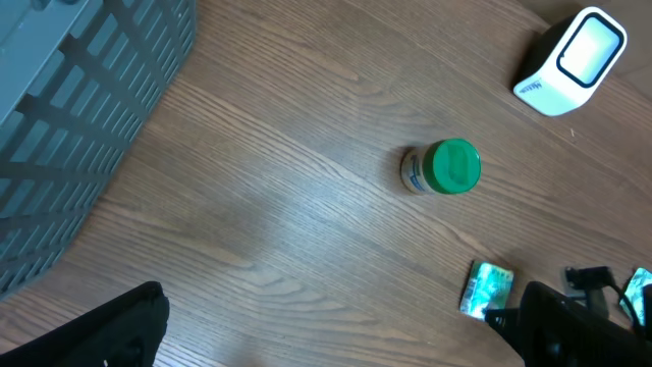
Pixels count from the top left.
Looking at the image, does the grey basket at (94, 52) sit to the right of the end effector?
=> no
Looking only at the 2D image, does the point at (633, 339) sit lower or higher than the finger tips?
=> In the 2D image, the point at (633, 339) appears lower than the finger tips.
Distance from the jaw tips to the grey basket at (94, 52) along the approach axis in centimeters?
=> It's 13.4 cm.
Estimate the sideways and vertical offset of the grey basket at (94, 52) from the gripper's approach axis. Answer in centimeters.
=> Move 13.5 cm left and 5.7 cm up.
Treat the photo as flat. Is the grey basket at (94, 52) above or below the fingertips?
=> The grey basket at (94, 52) appears above the fingertips in the photo.
